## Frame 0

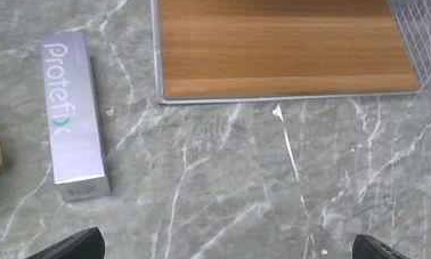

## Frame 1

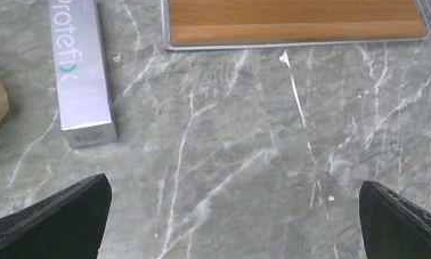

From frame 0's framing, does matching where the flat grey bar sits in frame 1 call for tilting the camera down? Yes.
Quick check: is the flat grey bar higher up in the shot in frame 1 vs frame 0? Yes.
